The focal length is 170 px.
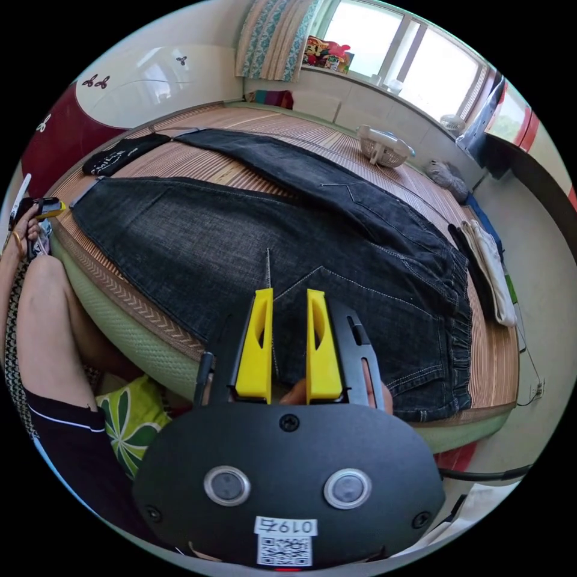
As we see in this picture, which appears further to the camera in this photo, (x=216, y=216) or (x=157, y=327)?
(x=216, y=216)

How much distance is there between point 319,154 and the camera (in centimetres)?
46.1

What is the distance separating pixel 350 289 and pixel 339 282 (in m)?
0.02

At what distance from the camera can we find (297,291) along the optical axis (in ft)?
0.74

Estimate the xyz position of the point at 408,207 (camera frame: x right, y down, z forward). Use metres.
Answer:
(0.355, -0.252, 0.391)

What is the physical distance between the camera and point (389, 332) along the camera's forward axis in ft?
0.70

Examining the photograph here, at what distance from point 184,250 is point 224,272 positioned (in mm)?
80

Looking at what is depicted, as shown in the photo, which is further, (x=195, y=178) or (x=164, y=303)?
(x=195, y=178)

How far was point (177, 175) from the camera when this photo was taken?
11.43 inches

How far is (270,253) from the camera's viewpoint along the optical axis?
24.5 cm

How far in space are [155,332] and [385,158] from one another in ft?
3.54

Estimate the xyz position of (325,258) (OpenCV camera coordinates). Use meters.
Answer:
(0.056, -0.052, 0.256)

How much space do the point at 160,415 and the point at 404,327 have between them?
48.8 centimetres

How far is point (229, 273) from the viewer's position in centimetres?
22.2

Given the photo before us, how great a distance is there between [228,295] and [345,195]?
333mm

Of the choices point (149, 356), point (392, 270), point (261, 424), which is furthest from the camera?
point (392, 270)

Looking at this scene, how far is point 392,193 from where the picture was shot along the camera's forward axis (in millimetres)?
452

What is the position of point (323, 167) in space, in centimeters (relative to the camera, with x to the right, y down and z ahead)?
(9.6, -35.5, 40.0)

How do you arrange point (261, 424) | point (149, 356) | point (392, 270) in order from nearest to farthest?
point (261, 424) → point (149, 356) → point (392, 270)

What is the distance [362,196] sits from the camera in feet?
1.15

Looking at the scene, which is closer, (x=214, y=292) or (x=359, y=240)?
(x=214, y=292)

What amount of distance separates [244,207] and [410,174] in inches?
44.65

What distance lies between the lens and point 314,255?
255mm
